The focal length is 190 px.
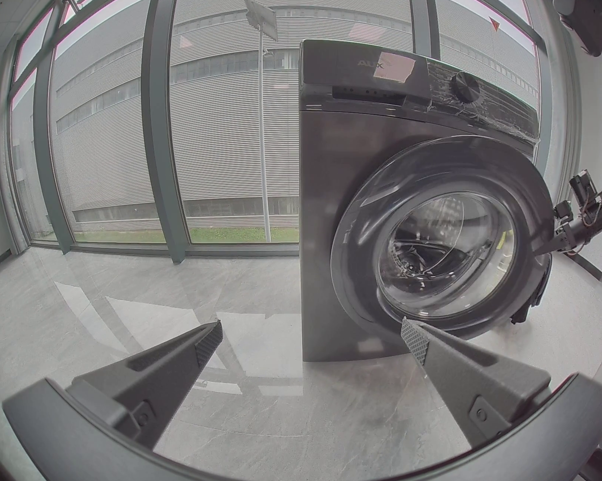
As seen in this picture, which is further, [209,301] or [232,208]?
[232,208]

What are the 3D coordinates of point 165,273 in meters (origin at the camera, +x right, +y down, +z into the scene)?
(-0.811, 0.210, 1.024)

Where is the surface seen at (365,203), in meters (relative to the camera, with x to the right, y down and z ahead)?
(0.102, -0.059, 0.294)

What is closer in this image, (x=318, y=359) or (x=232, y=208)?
(x=318, y=359)

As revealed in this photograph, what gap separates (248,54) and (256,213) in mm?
891

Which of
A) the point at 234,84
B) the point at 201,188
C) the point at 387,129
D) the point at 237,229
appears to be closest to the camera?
the point at 387,129

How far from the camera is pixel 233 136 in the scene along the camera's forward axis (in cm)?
91.7

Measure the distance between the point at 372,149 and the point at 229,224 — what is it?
105.3 cm

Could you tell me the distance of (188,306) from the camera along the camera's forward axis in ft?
2.69

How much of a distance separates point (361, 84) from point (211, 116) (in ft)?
3.14

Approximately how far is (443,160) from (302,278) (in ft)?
1.16

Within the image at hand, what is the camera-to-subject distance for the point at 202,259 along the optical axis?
1173mm

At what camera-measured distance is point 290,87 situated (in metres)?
0.80

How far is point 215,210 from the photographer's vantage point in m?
1.12

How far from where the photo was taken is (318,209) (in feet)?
1.11

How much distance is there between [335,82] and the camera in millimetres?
227

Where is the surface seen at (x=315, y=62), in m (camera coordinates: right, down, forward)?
(0.020, -0.263, 0.216)

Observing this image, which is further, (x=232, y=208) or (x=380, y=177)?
(x=232, y=208)

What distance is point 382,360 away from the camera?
0.59 m

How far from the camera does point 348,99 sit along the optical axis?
0.806 feet

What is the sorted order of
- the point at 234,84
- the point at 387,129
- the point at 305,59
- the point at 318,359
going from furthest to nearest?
the point at 234,84, the point at 318,359, the point at 387,129, the point at 305,59

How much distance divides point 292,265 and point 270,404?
0.74 metres

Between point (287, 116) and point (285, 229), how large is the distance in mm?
646
